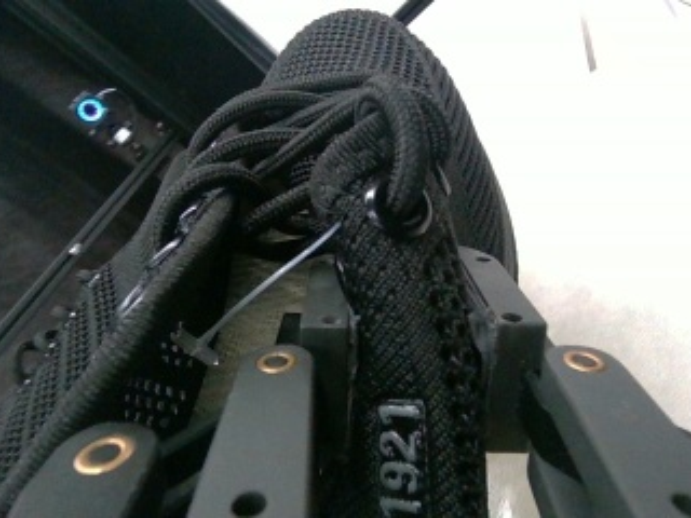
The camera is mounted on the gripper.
[INFO] the spot at pixel (175,262)/the spot at pixel (221,46) farther from lens: spot at pixel (221,46)
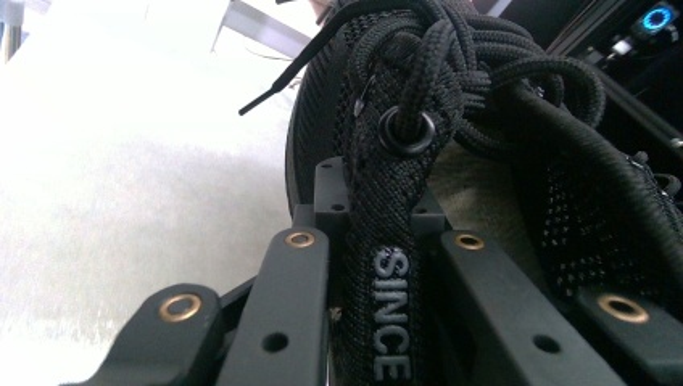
[INFO] the spot at pixel (26,234)/the spot at pixel (256,73) farther from lens: spot at pixel (256,73)
